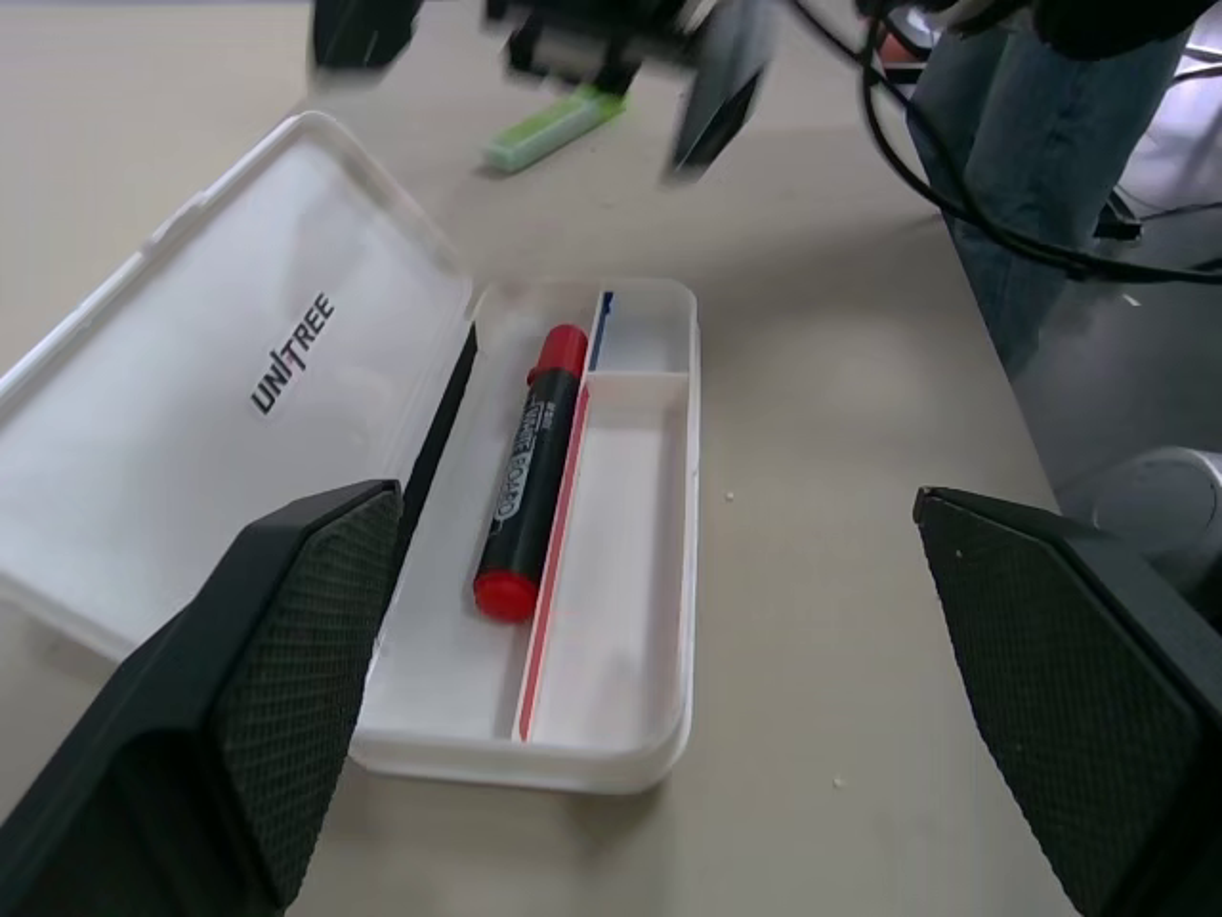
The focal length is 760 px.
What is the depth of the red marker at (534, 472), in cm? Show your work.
Physical size: about 1.6 cm
Opposite edges: (508, 466), (561, 480)
Size in pixels = sqrt((561 - 508)^2 + (480 - 466)^2) = 55 px
Distance = focal length * physical size / size in pixels = 760 * 1.6 / 55 = 22.1 cm
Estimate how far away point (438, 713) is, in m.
0.17
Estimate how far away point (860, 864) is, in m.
0.15
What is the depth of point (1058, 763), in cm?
7.1
